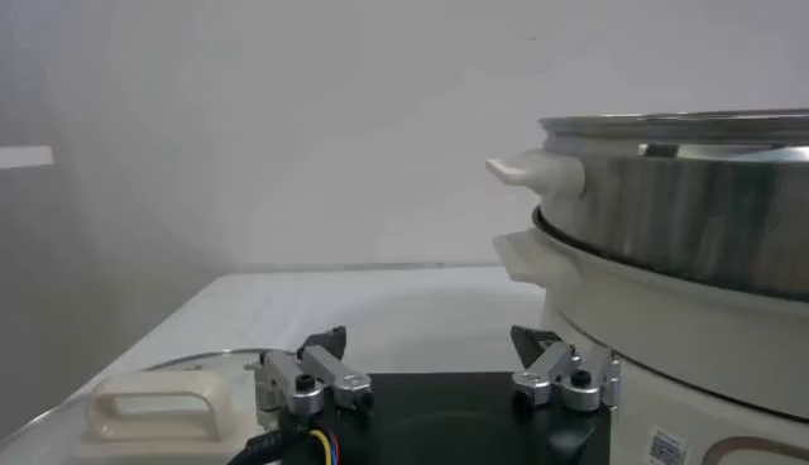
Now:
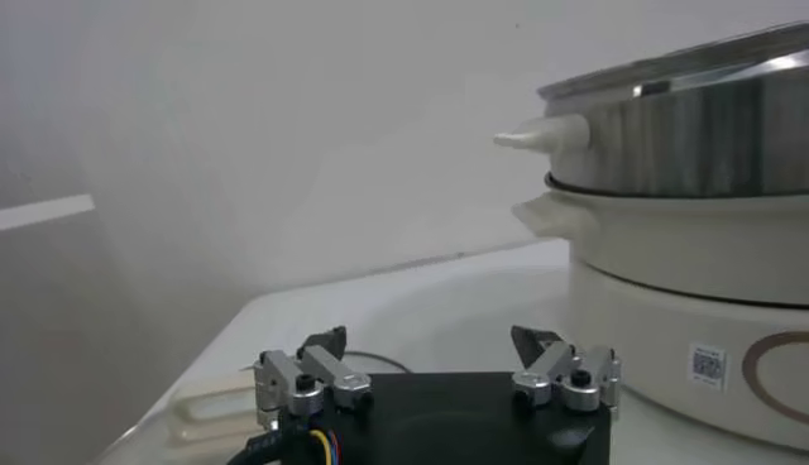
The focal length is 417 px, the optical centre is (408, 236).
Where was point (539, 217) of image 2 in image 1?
[518, 256]
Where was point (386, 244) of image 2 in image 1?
[366, 243]
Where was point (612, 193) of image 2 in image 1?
[597, 251]
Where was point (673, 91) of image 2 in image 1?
[678, 158]
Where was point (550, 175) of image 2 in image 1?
[539, 210]
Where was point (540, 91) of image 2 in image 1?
[542, 122]
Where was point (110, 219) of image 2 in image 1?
[83, 173]
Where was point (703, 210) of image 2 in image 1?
[689, 291]
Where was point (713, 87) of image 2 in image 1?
[723, 164]
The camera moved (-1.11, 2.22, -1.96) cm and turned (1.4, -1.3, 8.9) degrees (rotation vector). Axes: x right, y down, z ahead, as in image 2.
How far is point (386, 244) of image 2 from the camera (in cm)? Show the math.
Match in image 1: (366, 243)
Lens distortion: small
Without the rotation = (366, 243) rotated by (-1.4, 1.3, -8.9) degrees = (378, 259)
Shift in y = 259 - 244 = 15 px
Pixels from centre = 259 - 236 = 23 px
Depth = (focal length * move down - pixels from centre * move ahead) / shift = (417 * 2.22 - 23 * (-1.96)) / 15 = (925.74 - (-45.08)) / 15 = 970.82 / 15 = 64.7 cm
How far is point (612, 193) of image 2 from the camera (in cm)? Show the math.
Match in image 1: (597, 251)
Lens distortion: small
Without the rotation = (597, 251) rotated by (-1.4, 1.3, -8.9) degrees = (609, 231)
Shift in y = 231 - 193 = 38 px
Pixels from centre = 231 - 236 = -5 px
Depth = (focal length * move down - pixels from centre * move ahead) / shift = (417 * 2.22 - (-5) * (-1.96)) / 38 = (925.74 - 9.8) / 38 = 915.94 / 38 = 24.1 cm
